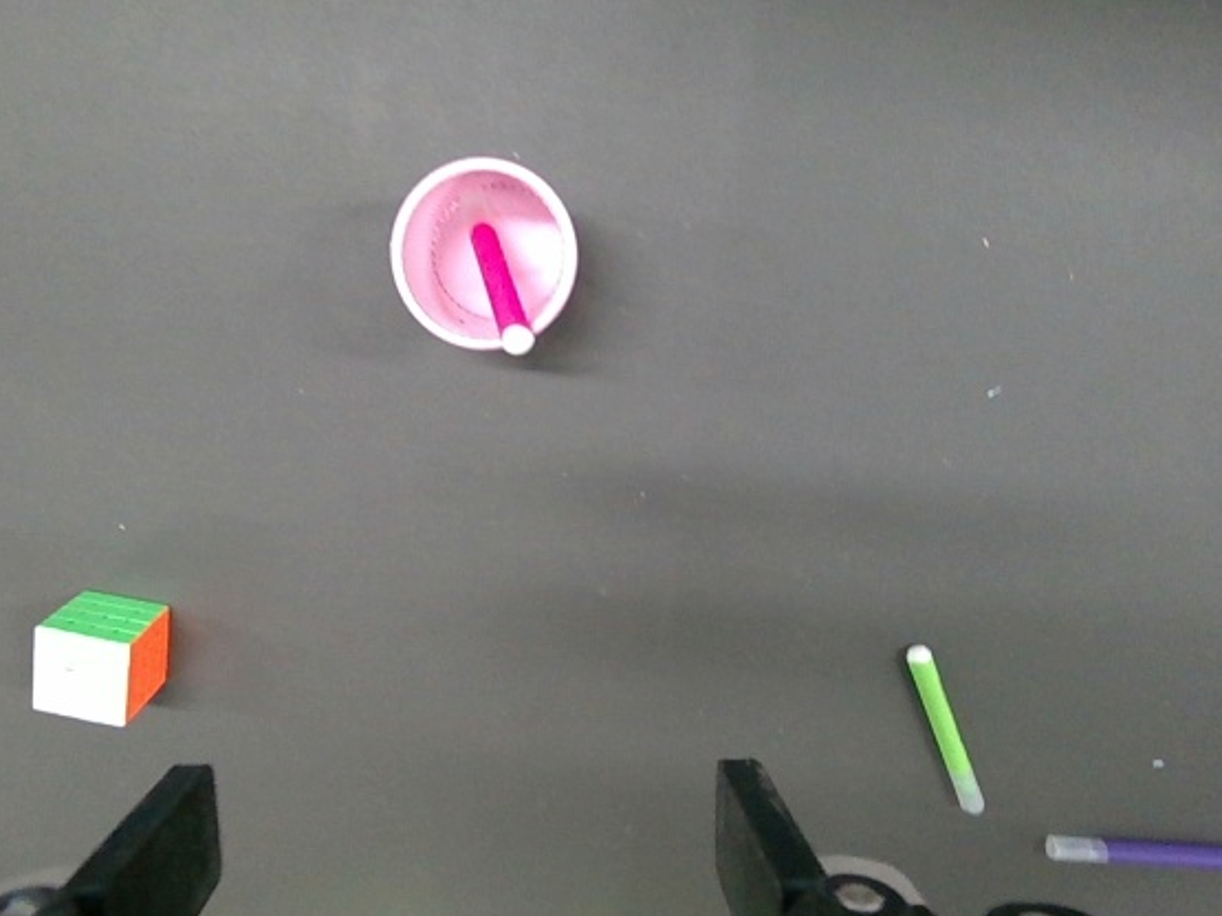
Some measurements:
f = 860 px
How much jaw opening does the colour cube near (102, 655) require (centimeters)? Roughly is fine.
Around 8 centimeters
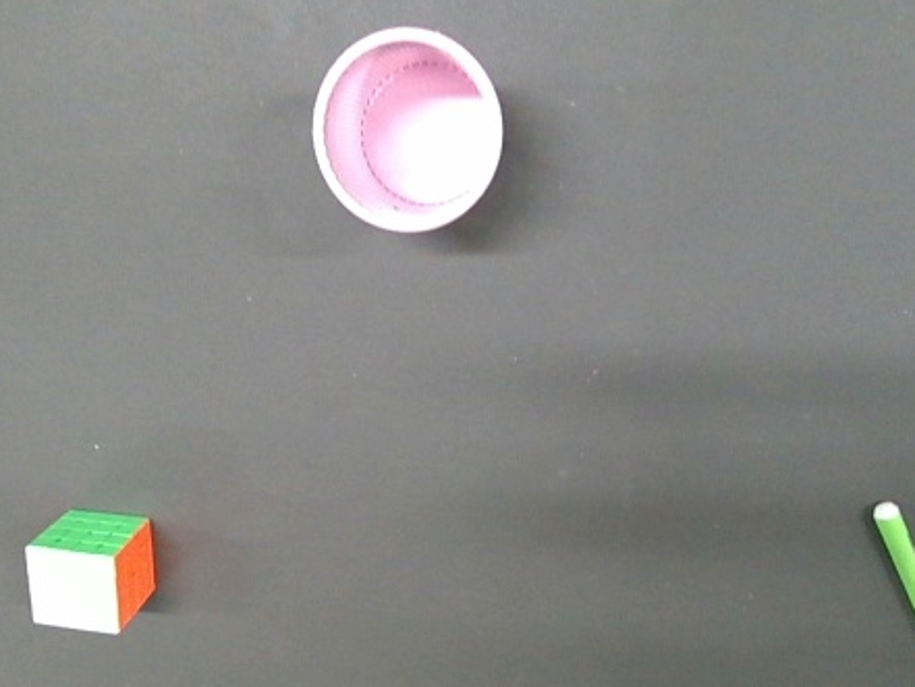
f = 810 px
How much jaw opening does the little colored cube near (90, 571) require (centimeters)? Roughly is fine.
Around 8 centimeters
